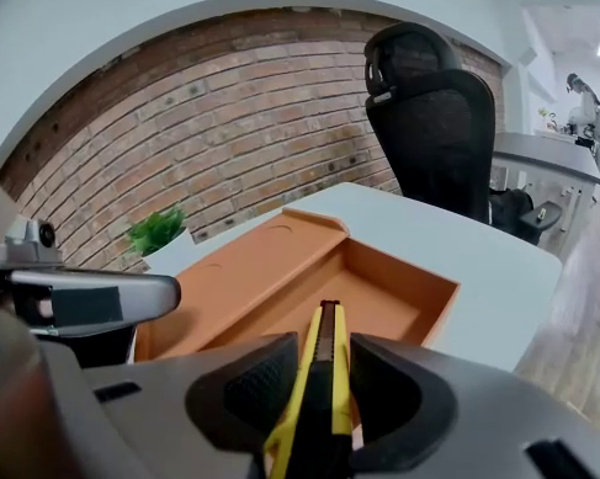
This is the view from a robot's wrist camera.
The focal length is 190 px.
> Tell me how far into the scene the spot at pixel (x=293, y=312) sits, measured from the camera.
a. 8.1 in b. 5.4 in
a. 8.1 in
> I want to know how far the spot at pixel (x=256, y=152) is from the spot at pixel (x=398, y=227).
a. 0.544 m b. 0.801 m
a. 0.544 m
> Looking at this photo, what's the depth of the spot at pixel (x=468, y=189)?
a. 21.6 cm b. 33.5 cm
b. 33.5 cm
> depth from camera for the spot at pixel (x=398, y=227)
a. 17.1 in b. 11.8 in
b. 11.8 in
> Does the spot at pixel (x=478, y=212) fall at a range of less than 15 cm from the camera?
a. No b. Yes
a. No
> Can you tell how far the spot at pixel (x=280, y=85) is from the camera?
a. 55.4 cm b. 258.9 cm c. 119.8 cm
a. 55.4 cm
